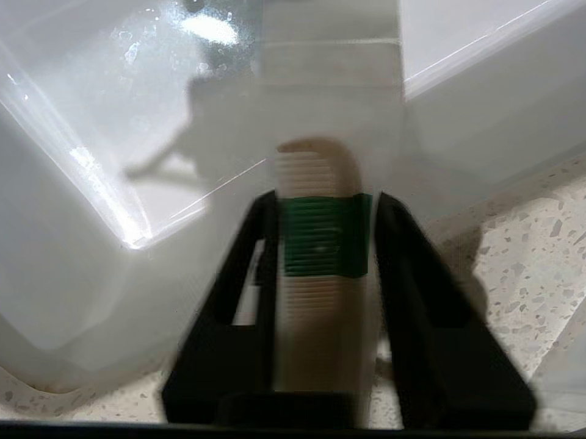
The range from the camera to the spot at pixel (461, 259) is 13.2 centimetres.
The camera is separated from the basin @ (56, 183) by 23.0 centimetres.
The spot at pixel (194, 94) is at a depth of 23.6 centimetres.
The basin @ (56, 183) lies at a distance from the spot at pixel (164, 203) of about 6.1 centimetres.
